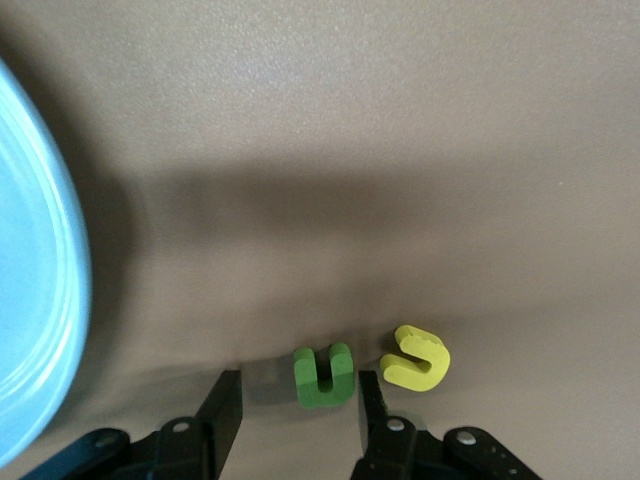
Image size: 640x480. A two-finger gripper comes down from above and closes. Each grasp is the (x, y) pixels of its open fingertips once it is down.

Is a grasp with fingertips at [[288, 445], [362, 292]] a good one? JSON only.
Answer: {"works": true}

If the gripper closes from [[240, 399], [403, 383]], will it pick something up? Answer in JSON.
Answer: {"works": false, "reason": "blocked"}

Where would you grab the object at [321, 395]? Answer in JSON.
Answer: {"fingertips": [[280, 342], [357, 404]]}

